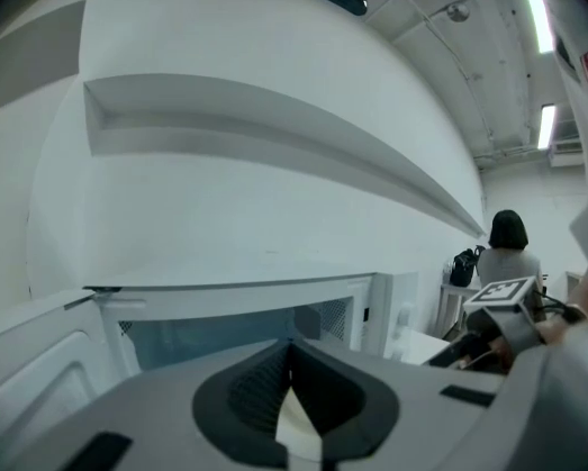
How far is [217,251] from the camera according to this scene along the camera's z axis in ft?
1.469

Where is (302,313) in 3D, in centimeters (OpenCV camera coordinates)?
(2.0, 16.8, 34.3)

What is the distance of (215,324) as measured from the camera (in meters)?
0.356

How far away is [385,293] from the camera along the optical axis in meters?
0.221

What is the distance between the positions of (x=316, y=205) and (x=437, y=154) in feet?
3.742

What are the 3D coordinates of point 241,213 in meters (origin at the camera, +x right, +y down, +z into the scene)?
(-0.155, -0.068, 0.489)

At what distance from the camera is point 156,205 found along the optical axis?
0.384m

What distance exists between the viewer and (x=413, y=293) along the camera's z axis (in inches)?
9.55

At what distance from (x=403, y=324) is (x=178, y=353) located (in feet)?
1.474

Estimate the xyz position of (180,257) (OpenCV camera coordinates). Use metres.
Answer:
(-0.303, 0.054, 0.401)

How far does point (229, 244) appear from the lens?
0.465 meters

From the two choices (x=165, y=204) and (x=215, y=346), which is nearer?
(x=215, y=346)

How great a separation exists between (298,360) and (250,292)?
86 mm

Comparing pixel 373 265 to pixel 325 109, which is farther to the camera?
pixel 373 265

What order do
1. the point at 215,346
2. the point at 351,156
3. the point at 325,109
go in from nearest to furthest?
the point at 215,346 → the point at 325,109 → the point at 351,156

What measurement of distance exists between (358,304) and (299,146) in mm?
577

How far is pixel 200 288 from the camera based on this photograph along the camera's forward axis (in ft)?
0.443

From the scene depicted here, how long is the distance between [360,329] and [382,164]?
2.726 ft

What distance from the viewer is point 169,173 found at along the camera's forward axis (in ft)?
1.323

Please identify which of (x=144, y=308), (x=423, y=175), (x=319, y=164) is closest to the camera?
(x=144, y=308)

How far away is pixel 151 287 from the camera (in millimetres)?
115

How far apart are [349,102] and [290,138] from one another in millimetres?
255

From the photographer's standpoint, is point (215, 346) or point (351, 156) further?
point (351, 156)
